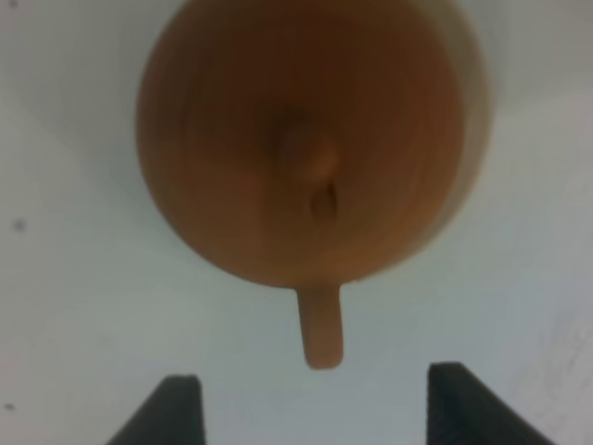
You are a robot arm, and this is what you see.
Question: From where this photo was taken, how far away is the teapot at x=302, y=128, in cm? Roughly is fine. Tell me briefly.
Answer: From the viewpoint of this photo, the teapot at x=302, y=128 is 21 centimetres away.

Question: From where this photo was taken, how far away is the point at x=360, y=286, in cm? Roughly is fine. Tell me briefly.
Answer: From the viewpoint of this photo, the point at x=360, y=286 is 24 centimetres away.

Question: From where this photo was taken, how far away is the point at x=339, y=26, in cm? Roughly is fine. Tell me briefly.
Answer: From the viewpoint of this photo, the point at x=339, y=26 is 21 centimetres away.

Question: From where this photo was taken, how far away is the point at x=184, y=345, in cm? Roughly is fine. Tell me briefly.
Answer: From the viewpoint of this photo, the point at x=184, y=345 is 24 centimetres away.

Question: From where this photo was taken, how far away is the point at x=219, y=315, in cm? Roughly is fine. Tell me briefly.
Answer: From the viewpoint of this photo, the point at x=219, y=315 is 24 centimetres away.

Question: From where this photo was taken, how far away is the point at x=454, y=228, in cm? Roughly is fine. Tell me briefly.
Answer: From the viewpoint of this photo, the point at x=454, y=228 is 23 centimetres away.

